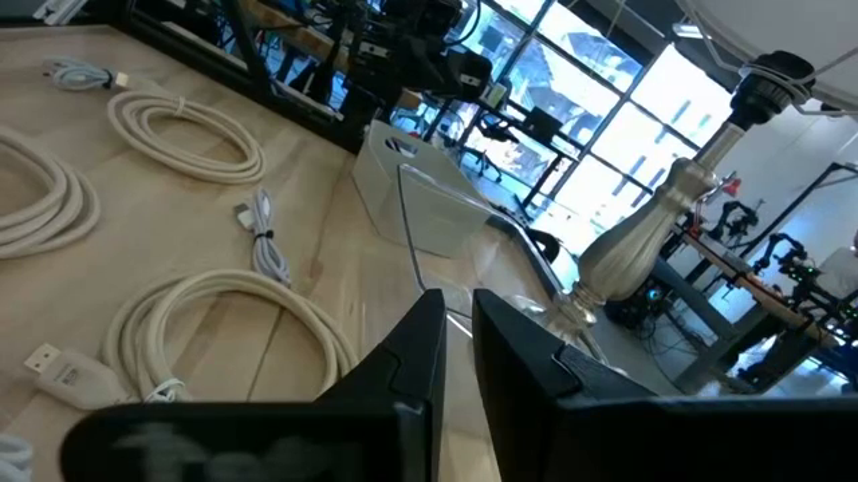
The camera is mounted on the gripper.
Tell me the gap between the fingertips and the white plug near (75, 379). No need to be exact. Tell me briefly.
It's 20 centimeters.
